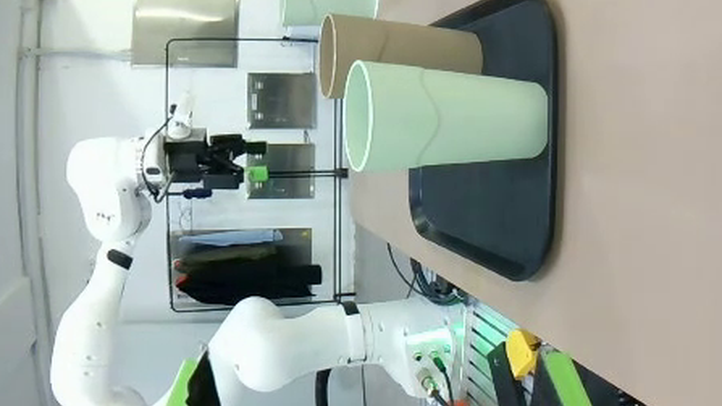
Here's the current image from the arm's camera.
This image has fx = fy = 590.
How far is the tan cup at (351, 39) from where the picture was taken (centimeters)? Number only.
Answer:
53.8
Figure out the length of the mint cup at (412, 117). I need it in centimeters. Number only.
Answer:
17.1
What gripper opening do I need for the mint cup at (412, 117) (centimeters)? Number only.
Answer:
7.2
